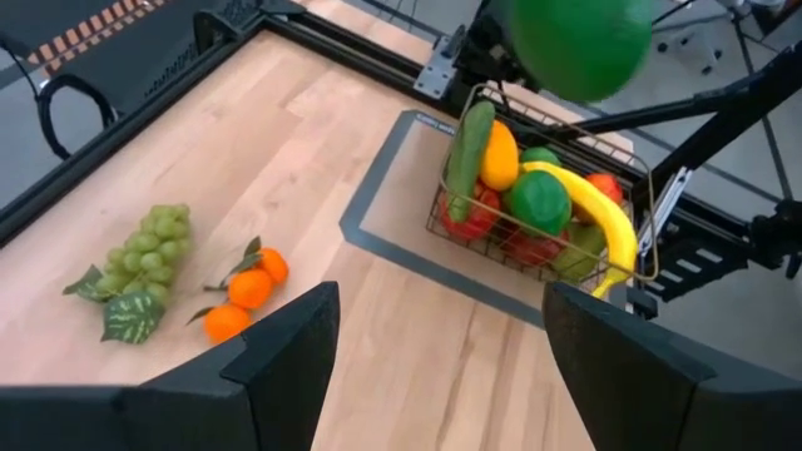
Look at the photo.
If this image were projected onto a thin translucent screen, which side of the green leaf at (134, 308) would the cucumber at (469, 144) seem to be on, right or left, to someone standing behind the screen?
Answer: Left.
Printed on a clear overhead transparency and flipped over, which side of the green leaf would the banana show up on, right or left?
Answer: Left.
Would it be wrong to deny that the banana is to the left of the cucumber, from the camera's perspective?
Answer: No.
